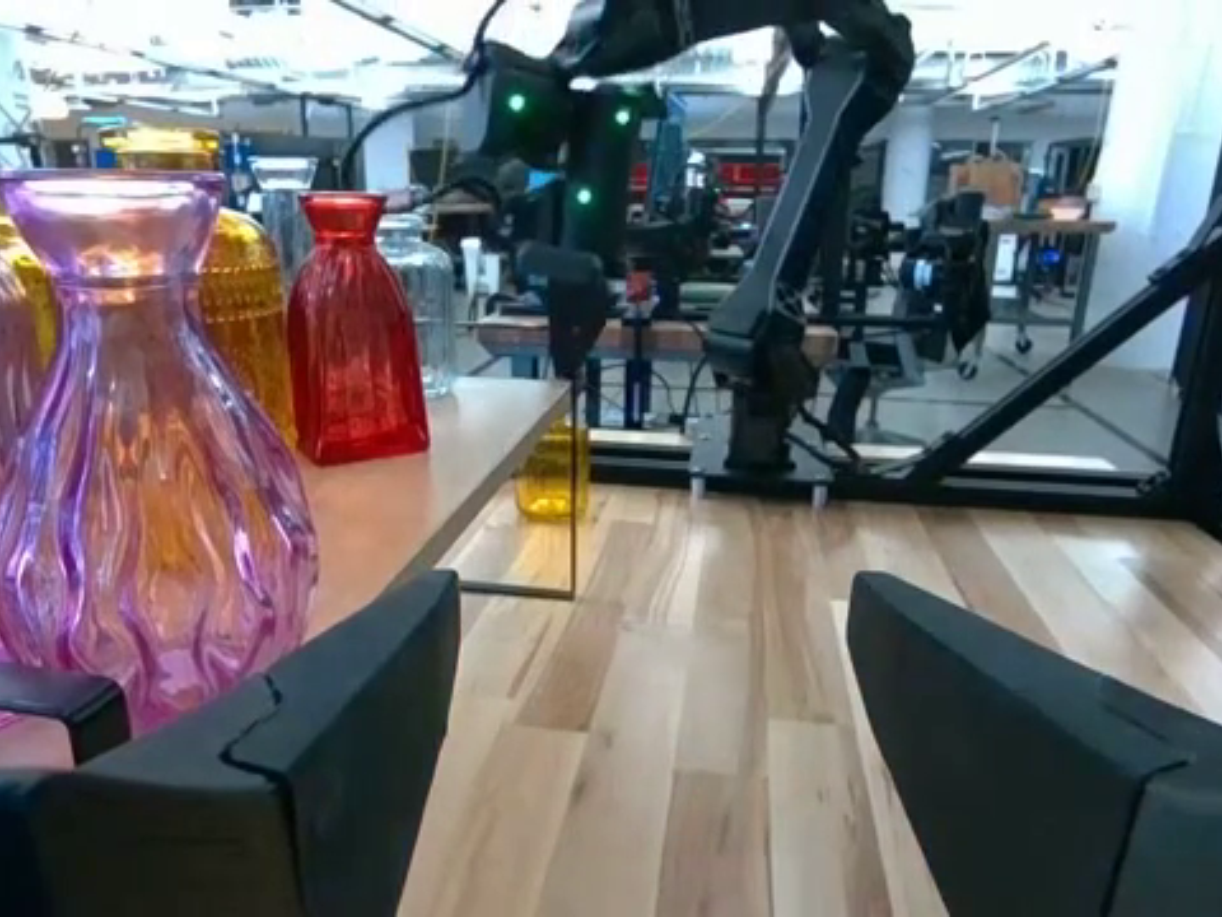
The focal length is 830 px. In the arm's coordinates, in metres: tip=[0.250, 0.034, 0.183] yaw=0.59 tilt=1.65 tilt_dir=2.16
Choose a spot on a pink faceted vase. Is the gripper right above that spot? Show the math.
Pink faceted vase: at (154, 564)
Going straight down, the gripper lands: below the picture
Error right in the picture: about -0.092 m
Error up in the picture: about 0.042 m
Picture right, in the arm's axes = (cos(yaw), sin(yaw)) = (cos(0.59), sin(0.59)) = (0.831, 0.556)
Picture up, in the arm's axes = (-sin(yaw), cos(yaw)) = (-0.556, 0.831)
Move = error right * picture right + error up * picture up = -0.092 * (0.831, 0.556) + 0.042 * (-0.556, 0.831) = (-0.100, -0.016) m
New position = tip + move = (0.250, 0.034) + (-0.100, -0.016) = (0.150, 0.018) m
Distance to move = sqrt((-0.100)^2 + (-0.016)^2) = 0.101 m
Lined up (within 0.02 m)? 0.101 >= 0.02, so no
